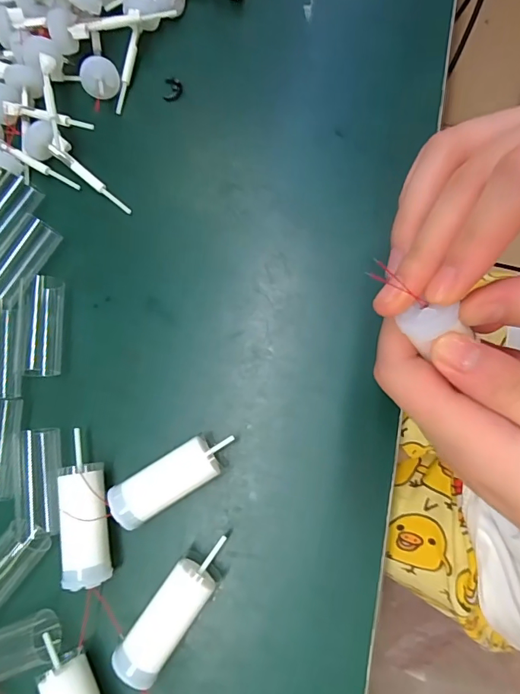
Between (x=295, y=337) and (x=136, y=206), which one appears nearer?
(x=295, y=337)

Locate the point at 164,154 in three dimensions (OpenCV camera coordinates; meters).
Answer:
(-0.054, -0.109, 0.253)

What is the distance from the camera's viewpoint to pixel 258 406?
0.218 m

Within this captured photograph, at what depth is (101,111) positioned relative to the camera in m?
0.259

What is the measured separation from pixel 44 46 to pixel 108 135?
0.056 meters

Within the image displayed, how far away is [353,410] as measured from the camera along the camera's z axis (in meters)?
0.217

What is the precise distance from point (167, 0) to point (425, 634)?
0.788m

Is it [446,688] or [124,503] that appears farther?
[446,688]

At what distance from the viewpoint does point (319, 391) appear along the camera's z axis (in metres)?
0.217

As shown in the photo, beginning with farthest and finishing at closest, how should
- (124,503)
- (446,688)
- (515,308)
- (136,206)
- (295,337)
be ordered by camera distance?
1. (446,688)
2. (136,206)
3. (295,337)
4. (124,503)
5. (515,308)

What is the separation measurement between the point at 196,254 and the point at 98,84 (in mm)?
114

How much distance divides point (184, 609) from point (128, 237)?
0.599ft

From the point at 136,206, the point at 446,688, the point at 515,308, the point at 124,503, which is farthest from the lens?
the point at 446,688

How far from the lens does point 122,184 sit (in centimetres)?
24.9

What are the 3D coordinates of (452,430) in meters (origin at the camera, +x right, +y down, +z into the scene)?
(0.064, 0.028, 0.148)

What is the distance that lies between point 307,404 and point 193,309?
0.076m

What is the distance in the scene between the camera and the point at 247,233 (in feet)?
0.779

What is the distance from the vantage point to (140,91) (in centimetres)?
26.1

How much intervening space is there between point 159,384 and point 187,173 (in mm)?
119

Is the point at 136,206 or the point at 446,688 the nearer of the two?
the point at 136,206

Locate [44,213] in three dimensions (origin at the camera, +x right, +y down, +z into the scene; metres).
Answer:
(-0.120, -0.075, 0.250)

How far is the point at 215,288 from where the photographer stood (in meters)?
0.233

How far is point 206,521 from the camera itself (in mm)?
211
